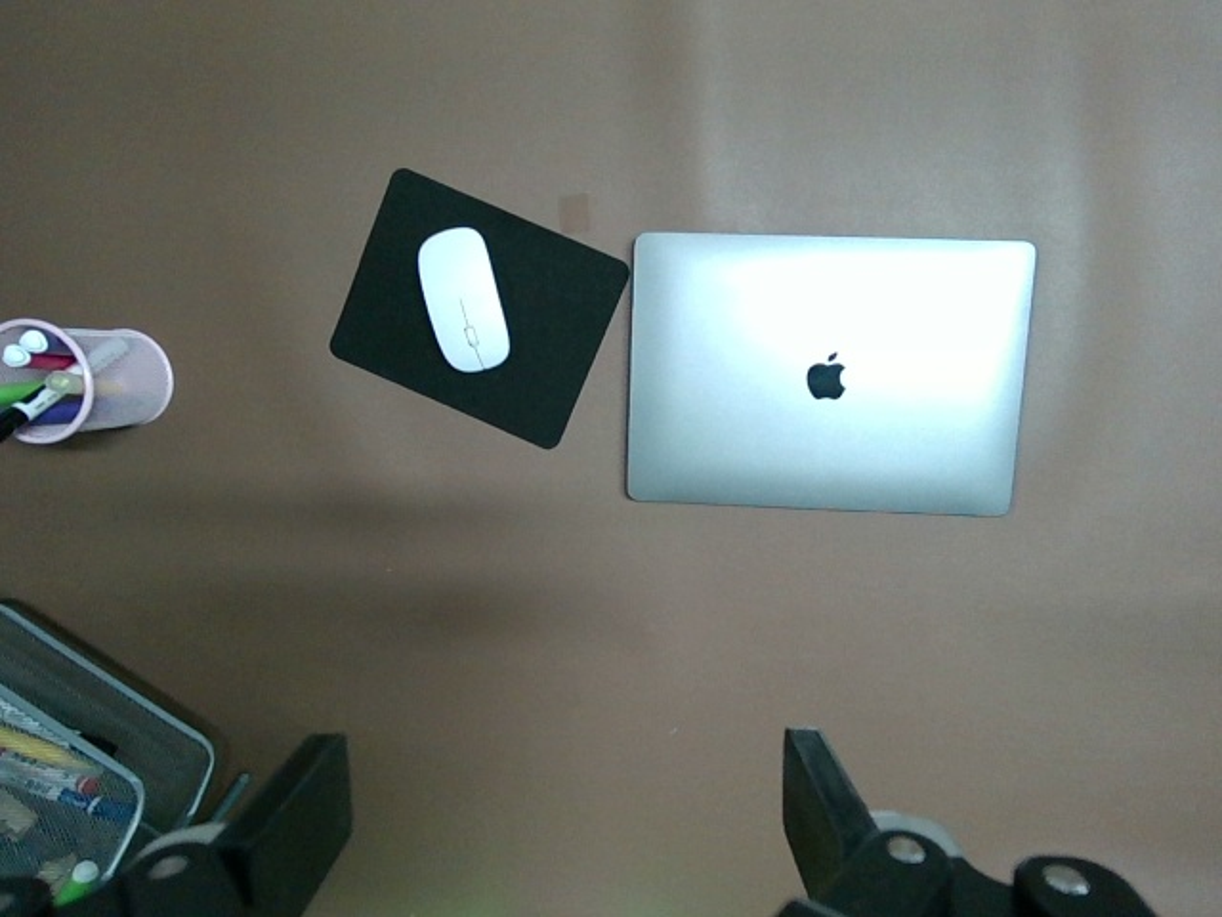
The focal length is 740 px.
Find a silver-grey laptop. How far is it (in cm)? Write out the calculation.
Location: (816, 373)
Edges: (630, 366), (1021, 379)
Span in the image = √((1021 − 630)² + (379 − 366)²) = 391 px
Physical span ≈ 30.0 cm
Depth = focal length × physical span / span in the image = 740 × 30.0 / 391 = 56.8 cm
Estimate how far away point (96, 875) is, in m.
0.501
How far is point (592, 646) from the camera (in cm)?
62.4
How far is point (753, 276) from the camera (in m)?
0.569
